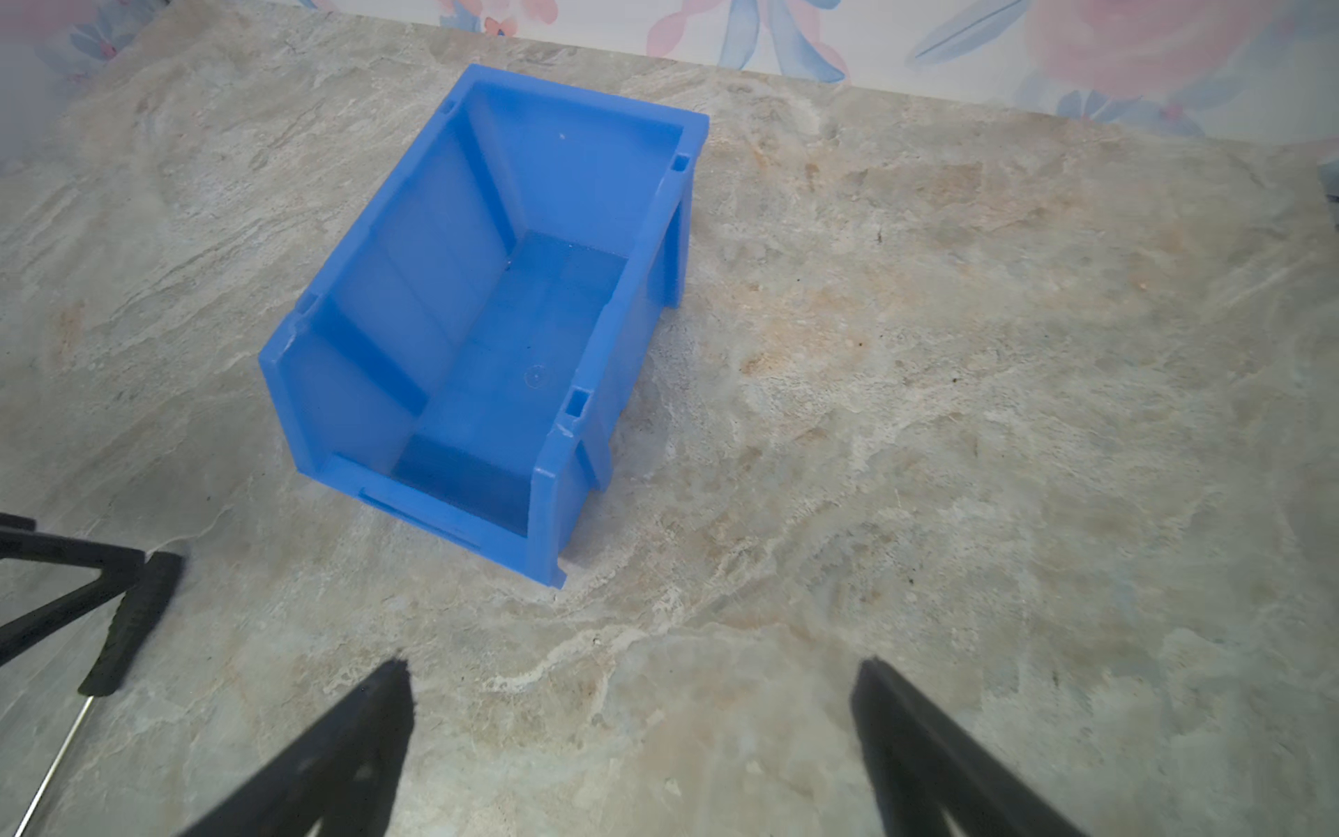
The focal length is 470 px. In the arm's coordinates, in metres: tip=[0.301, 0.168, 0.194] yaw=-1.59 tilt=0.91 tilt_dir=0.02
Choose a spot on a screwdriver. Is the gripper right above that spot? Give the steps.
Screwdriver: at (146, 600)
Where the gripper would land: (652, 661)
Offset right in the picture ≈ -0.298 m
Offset up in the picture ≈ 0.032 m
Picture right, in the arm's axes = (cos(yaw), sin(yaw)) = (cos(-1.59), sin(-1.59)) = (-0.019, -1.000)
Picture up, in the arm's axes = (-sin(yaw), cos(yaw)) = (1.000, -0.019)
Move = offset right × picture right + offset up × picture up = -0.298 × (-0.019, -1.000) + 0.032 × (1.000, -0.019) = (0.038, 0.297) m
Goal = tip + move = (0.301, 0.168) + (0.038, 0.297) = (0.339, 0.465) m
Length of the move = √(0.038² + 0.297²) = 0.299 m
Lined up (within 0.02 m)? 0.299 ≥ 0.02, so no
